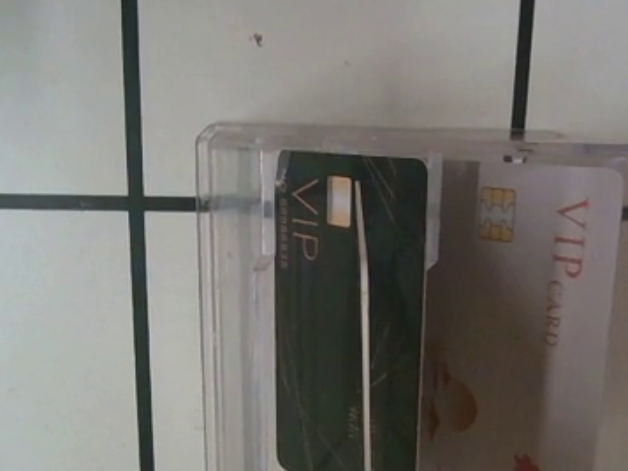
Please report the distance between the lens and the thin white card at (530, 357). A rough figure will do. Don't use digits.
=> six inches
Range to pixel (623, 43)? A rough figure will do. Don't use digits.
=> seven inches
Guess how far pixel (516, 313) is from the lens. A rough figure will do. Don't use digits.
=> six inches
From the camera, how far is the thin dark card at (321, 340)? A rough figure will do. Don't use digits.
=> six inches
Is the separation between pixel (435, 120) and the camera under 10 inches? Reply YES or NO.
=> YES
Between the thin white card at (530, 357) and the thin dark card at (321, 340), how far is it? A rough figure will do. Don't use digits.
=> two inches
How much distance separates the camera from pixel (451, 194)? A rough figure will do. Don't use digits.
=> six inches
